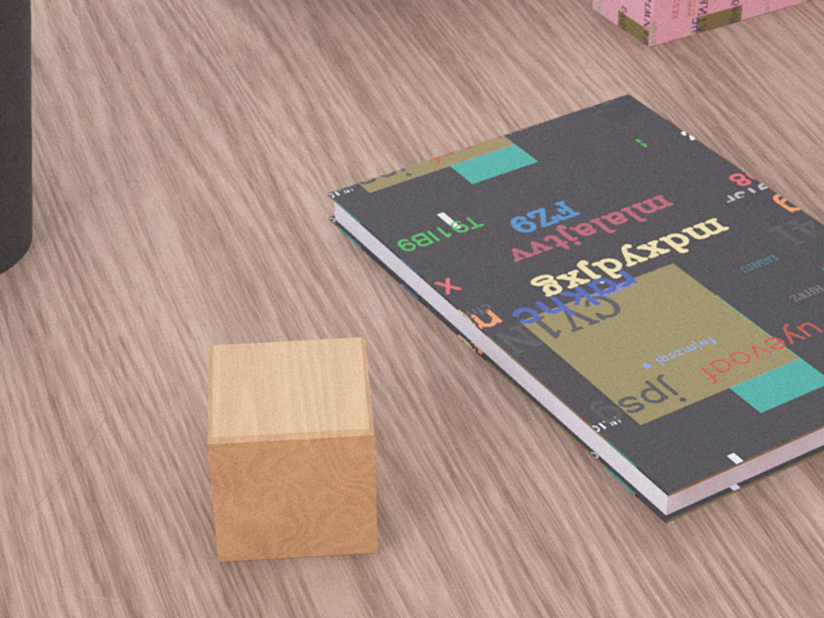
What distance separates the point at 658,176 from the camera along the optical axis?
2.297 feet

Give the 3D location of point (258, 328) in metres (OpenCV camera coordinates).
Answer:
(-0.050, 0.006, 0.647)

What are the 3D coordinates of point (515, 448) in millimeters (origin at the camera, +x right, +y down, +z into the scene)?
(31, 42, 594)

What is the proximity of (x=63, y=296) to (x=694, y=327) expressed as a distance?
0.208m

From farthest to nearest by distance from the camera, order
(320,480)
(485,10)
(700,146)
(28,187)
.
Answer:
1. (485,10)
2. (700,146)
3. (28,187)
4. (320,480)

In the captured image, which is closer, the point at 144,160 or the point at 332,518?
the point at 332,518

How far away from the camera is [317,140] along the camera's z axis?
0.746 metres

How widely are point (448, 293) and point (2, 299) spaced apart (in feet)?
0.490

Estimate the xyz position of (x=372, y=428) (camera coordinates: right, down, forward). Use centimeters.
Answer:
(-1.1, 3.2, 53.3)

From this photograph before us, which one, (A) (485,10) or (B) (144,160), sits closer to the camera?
(B) (144,160)

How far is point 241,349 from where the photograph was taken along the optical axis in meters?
0.562

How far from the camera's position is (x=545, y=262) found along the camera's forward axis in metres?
0.656

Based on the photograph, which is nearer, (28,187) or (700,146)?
(28,187)

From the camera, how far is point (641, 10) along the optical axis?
79.9cm

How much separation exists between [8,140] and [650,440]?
9.11 inches

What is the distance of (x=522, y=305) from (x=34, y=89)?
24.9cm

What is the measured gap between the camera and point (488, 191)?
693 millimetres

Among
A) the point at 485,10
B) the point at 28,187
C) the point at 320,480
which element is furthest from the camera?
the point at 485,10

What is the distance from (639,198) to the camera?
68.8 centimetres

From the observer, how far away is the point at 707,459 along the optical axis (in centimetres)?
57.2

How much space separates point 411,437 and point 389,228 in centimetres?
10.0

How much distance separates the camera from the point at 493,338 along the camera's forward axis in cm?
62.2

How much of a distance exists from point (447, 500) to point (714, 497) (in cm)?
7.7
